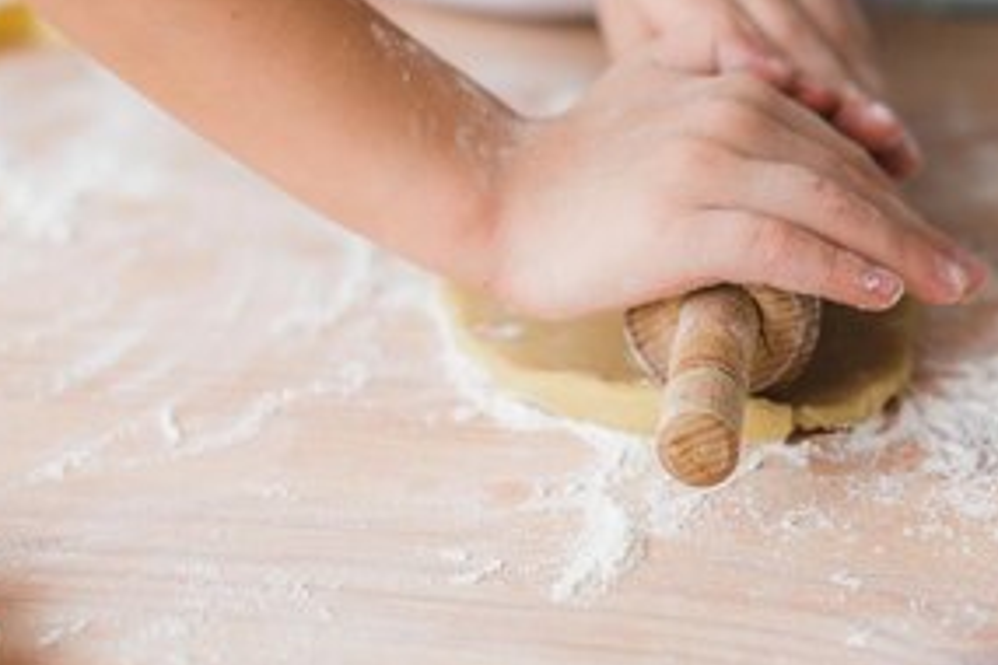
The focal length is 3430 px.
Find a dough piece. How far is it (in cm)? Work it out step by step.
Pixel: (635, 400)
Endpoints: (453, 341), (905, 383)
Size in the image = sqrt((905 - 453)**2 + (383 - 341)**2) = 454 px
Actual size ~ 13.8 cm
Distance from the camera = focal length * actual size / size in the image = 3430 * 13.8 / 454 = 104.3 cm
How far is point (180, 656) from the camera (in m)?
0.917
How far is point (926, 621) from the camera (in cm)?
93.2
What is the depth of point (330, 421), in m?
1.031
